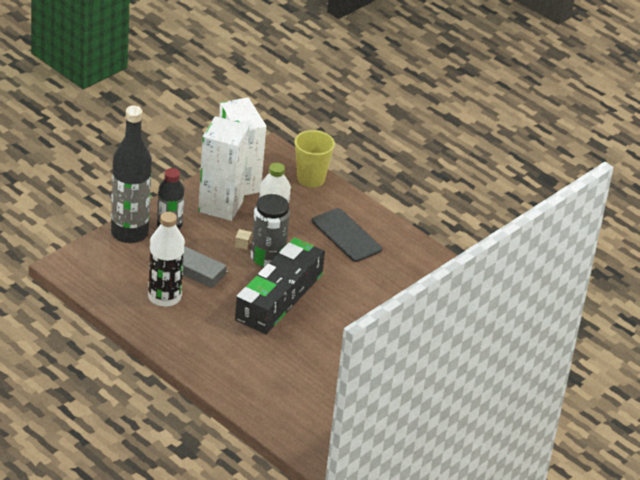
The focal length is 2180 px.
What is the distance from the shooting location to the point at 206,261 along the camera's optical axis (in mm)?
4283

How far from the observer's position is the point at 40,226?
5.785 metres

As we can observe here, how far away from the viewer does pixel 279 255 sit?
167.60 inches

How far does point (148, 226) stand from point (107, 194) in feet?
5.160

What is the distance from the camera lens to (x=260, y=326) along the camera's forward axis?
4.168 meters

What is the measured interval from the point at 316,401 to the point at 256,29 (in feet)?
8.864

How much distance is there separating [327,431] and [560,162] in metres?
2.374

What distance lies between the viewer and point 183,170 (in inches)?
236.99

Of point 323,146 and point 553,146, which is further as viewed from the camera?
point 553,146

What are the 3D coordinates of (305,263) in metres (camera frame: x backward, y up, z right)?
(-4.245, -0.046, -0.028)

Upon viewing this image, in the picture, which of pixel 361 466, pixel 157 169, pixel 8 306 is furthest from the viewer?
pixel 157 169

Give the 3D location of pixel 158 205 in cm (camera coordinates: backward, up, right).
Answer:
(-436.0, 6.9, -32.3)

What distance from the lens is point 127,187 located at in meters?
4.256

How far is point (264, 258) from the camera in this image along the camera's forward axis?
4304 millimetres

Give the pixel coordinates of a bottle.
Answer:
(131, 183)

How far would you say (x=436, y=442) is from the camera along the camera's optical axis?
13.260ft

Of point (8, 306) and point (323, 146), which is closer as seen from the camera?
point (323, 146)

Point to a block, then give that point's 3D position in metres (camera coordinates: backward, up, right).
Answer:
(243,239), at (-4.347, 0.001, -0.152)

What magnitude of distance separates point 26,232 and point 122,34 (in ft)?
2.583
